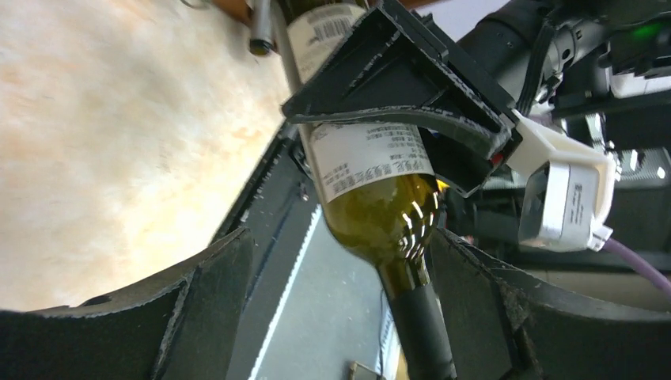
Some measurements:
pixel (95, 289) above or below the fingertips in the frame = Below.
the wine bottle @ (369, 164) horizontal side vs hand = Right.
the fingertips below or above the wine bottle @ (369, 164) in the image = Below.
